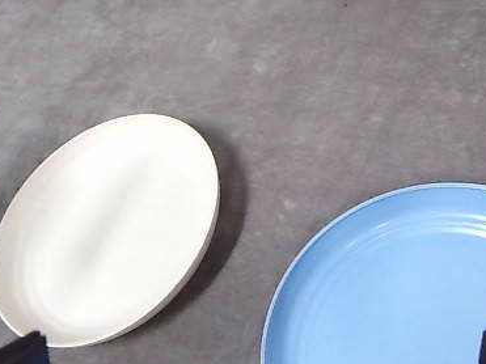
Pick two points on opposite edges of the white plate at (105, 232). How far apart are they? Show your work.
True span ≈ 19.6 cm
Edge pixels: (10, 327), (201, 136)
Apparent span = √((201 − 10)² + (327 − 136)²) = 270 px
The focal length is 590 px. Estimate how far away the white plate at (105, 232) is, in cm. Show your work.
Depth = focal length × true span / apparent span = 590 × 19.6 / 270 = 42.8 cm
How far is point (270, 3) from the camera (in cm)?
54.4
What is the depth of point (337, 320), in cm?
35.8
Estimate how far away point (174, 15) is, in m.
0.588
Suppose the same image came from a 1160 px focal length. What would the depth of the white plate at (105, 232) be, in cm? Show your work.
Depth = focal length × true span / apparent span = 1160 × 19.6 / 270 = 84.2 cm
